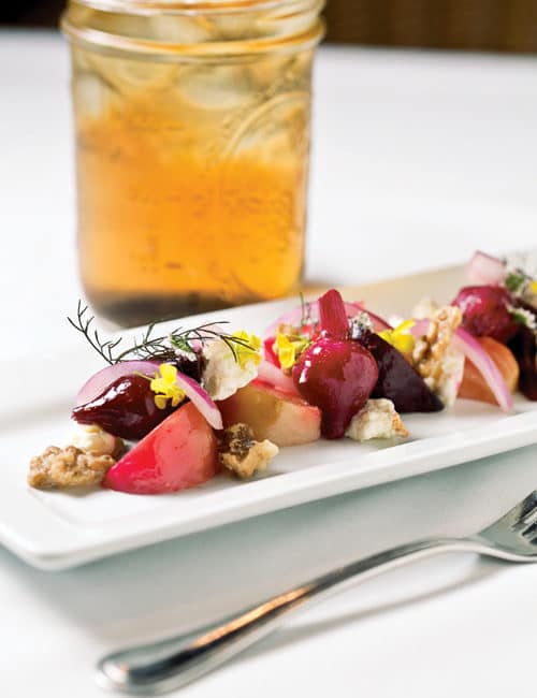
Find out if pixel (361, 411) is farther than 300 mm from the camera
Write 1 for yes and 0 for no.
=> 1
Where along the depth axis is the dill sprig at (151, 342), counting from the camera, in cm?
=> ~63.5 cm
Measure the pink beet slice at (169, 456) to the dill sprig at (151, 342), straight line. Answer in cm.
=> ~5.2 cm
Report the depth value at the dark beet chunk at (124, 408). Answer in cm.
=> ~61.3 cm
